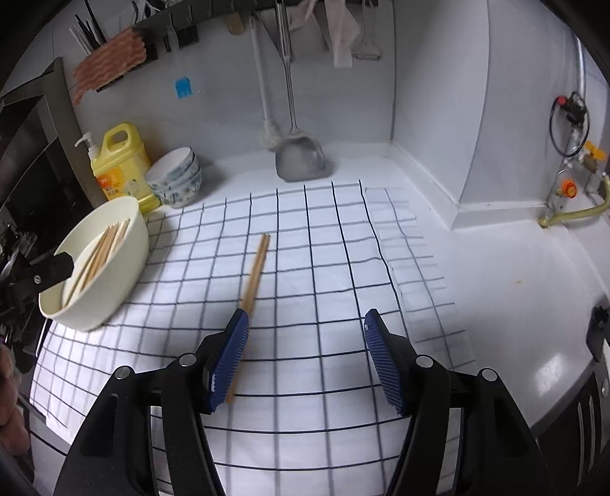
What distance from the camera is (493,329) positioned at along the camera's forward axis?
0.699 ft

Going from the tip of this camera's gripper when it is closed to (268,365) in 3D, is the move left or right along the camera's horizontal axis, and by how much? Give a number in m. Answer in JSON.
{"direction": "left", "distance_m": 0.040}

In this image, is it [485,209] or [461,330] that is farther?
[485,209]

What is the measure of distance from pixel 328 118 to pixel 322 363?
18.22 inches

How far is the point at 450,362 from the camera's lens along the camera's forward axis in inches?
7.88

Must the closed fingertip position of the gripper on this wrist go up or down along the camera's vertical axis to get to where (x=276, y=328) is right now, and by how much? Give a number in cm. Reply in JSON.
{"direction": "down", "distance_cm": 3.9}

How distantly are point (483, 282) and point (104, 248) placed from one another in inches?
26.22

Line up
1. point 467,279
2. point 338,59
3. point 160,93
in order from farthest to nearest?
point 160,93, point 338,59, point 467,279

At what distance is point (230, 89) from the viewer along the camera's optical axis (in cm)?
36.0

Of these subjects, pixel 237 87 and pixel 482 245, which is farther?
pixel 237 87

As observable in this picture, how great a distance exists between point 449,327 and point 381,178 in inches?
12.80

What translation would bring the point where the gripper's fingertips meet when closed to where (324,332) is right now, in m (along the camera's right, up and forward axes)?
(0.019, -0.041, 0.116)

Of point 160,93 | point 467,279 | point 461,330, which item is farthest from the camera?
point 160,93

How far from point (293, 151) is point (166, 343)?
1.235 feet

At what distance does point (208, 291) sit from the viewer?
293mm

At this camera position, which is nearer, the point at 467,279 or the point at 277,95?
the point at 467,279

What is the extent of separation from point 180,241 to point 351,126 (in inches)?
16.70

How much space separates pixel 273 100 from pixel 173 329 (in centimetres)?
44.4

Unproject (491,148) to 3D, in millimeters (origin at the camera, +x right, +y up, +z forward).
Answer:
(271, 164, 234)

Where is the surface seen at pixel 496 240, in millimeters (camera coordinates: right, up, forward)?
(327, 35, 306)

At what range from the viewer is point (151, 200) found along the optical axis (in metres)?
0.44

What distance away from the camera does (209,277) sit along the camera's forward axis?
30.9 centimetres

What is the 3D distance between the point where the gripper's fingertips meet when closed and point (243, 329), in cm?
3.7

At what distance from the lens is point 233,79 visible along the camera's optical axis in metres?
0.34

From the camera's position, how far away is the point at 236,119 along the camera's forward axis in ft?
1.36

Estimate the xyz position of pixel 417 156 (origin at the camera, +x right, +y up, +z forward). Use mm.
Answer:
(222, 208, 400)

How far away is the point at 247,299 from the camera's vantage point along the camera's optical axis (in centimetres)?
27.9
